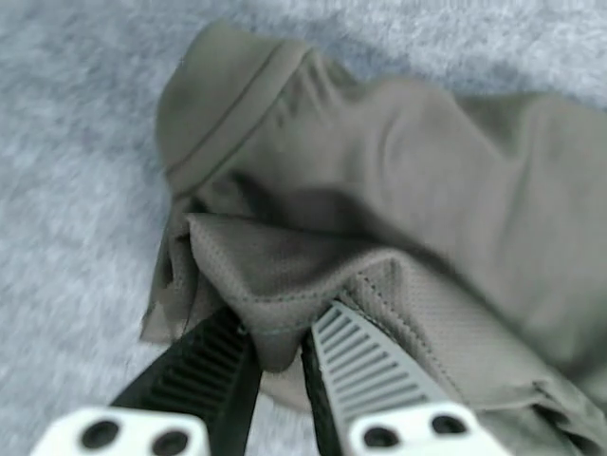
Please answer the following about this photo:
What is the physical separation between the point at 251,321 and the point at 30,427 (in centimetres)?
12.1

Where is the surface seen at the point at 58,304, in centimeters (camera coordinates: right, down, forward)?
(-8.4, 2.8, 15.3)

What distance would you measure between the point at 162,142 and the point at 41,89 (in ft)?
0.141

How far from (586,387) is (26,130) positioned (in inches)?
7.97

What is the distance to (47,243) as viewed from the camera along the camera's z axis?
0.147m

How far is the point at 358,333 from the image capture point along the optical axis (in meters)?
0.100

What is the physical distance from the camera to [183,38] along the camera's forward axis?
0.132 m

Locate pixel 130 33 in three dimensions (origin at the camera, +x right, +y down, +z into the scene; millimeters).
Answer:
(-50, -58, 131)

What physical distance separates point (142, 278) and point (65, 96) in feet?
0.209

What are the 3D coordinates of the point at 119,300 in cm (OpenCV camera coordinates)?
(-6.2, 2.7, 15.3)

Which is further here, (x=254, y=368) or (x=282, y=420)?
(x=282, y=420)

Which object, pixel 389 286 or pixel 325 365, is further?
pixel 389 286

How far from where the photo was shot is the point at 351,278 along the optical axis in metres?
0.124

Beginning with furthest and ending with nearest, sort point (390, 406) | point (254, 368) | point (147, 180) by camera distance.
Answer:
point (147, 180) > point (254, 368) > point (390, 406)

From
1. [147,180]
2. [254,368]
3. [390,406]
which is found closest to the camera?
[390,406]

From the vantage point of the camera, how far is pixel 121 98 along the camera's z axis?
0.446 ft

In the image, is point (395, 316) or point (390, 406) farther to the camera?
point (395, 316)

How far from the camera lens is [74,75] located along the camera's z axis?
5.27 inches

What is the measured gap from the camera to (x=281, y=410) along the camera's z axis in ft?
0.533

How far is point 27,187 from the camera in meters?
0.142

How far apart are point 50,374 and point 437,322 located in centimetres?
14.0

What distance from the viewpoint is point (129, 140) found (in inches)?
5.49

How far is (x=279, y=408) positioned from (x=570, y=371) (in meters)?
0.102
